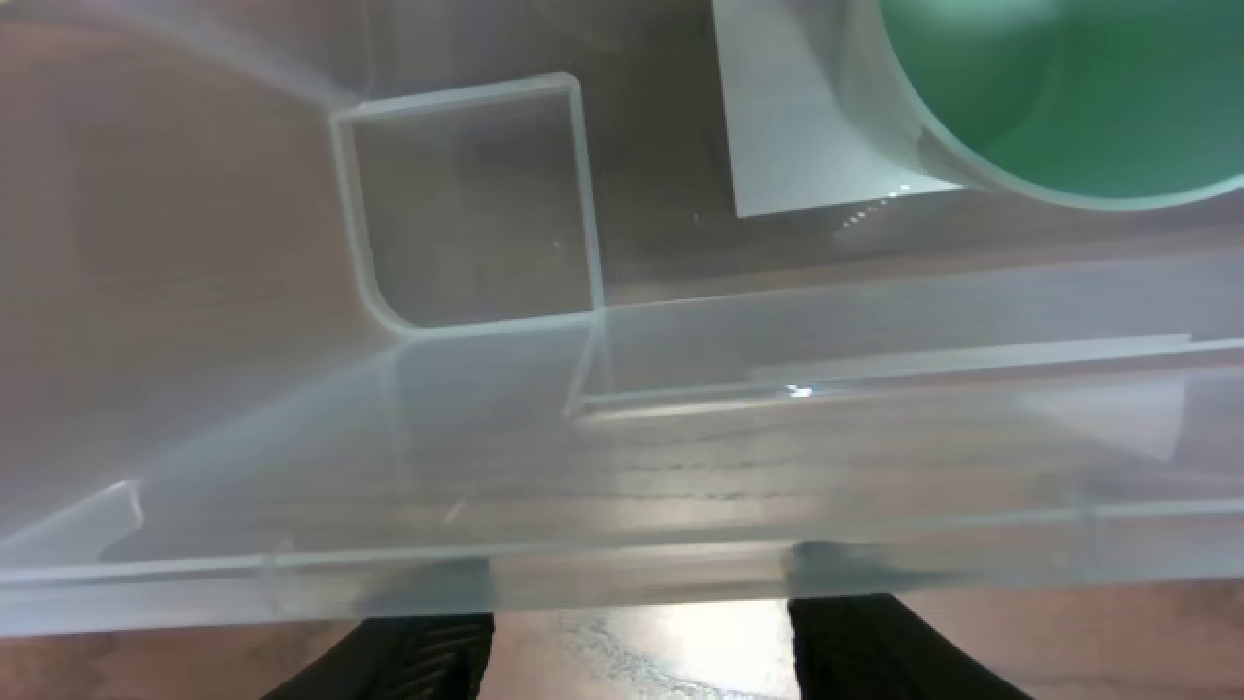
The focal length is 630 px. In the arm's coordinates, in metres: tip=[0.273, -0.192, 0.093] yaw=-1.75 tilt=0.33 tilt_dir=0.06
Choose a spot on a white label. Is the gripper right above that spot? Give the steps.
White label: at (807, 117)
Where the gripper would land: (650, 415)
Gap right in the picture ≈ 0.043 m
Gap up in the picture ≈ 0.088 m
Picture right, in the arm's axes = (cos(yaw), sin(yaw)) = (cos(-1.75), sin(-1.75)) = (-0.178, -0.984)
Picture up, in the arm's axes = (-sin(yaw), cos(yaw)) = (0.984, -0.178)
Move = gap right * picture right + gap up * picture up = 0.043 * (-0.178, -0.984) + 0.088 * (0.984, -0.178) = (0.079, -0.058) m
Goal = tip + move = (0.273, -0.192) + (0.079, -0.058) = (0.352, -0.250) m
Length of the move = sqrt(0.079^2 + (-0.058)^2) = 0.098 m
Lined up (within 0.02 m)? 0.098 >= 0.02, so no
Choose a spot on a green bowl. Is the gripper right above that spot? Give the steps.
Green bowl: at (1052, 98)
Where the gripper would land: (650, 415)
Gap right in the picture ≈ 0.106 m
Gap up in the picture ≈ 0.091 m
Picture right, in the arm's axes = (cos(yaw), sin(yaw)) = (cos(-1.75), sin(-1.75)) = (-0.178, -0.984)
Picture up, in the arm's axes = (-sin(yaw), cos(yaw)) = (0.984, -0.178)
Move = gap right * picture right + gap up * picture up = 0.106 * (-0.178, -0.984) + 0.091 * (0.984, -0.178) = (0.071, -0.121) m
Goal = tip + move = (0.273, -0.192) + (0.071, -0.121) = (0.344, -0.313) m
Length of the move = sqrt(0.071^2 + (-0.121)^2) = 0.140 m
Lined up (within 0.02 m)? 0.140 >= 0.02, so no
